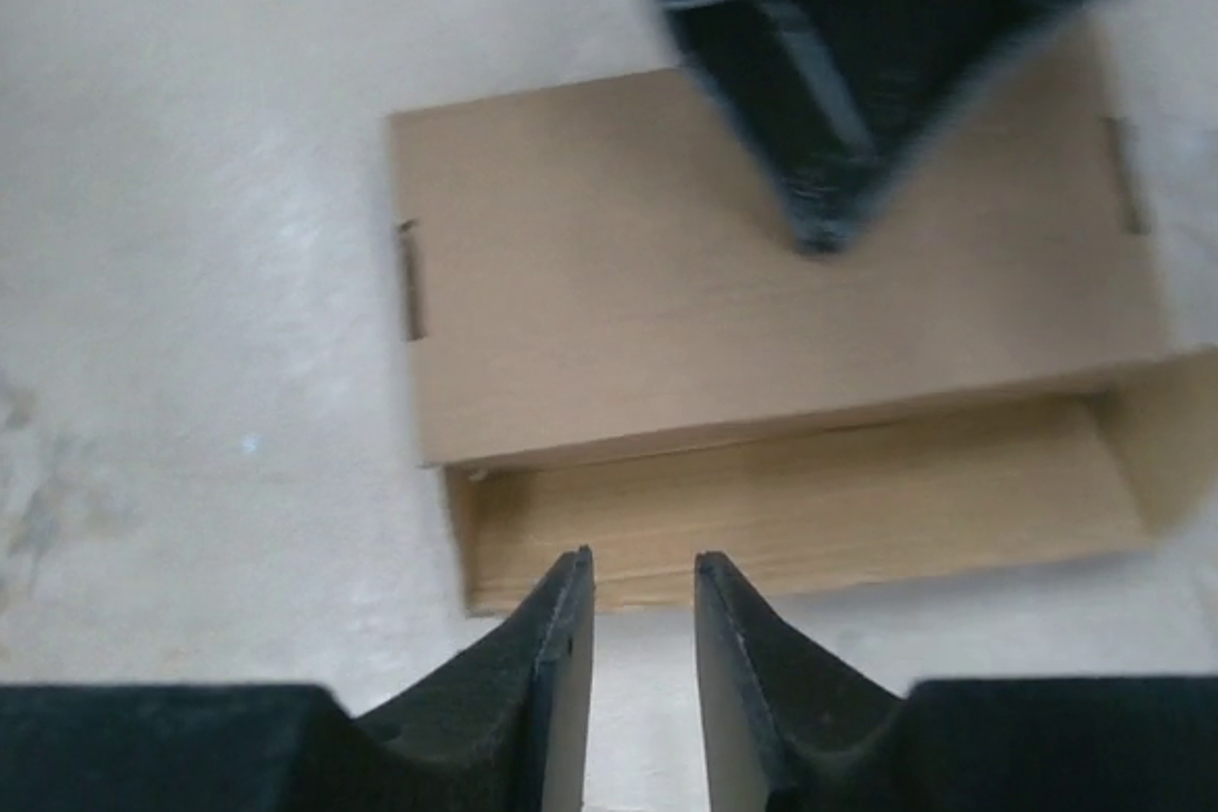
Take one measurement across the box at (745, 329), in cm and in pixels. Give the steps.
Actual size ≈ 17.9 cm
Edges: (411, 363), (1160, 288)
Apparent size = √((1160 - 411)² + (363 - 288)²) = 753 px
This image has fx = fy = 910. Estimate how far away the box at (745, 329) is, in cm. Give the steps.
Depth = focal length · actual size / apparent size = 910 · 17.9 / 753 = 21.6 cm
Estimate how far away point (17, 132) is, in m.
0.29
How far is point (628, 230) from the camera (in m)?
0.22
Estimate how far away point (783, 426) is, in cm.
22.6
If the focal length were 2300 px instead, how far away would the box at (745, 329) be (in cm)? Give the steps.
Depth = focal length · actual size / apparent size = 2300 · 17.9 / 753 = 54.7 cm
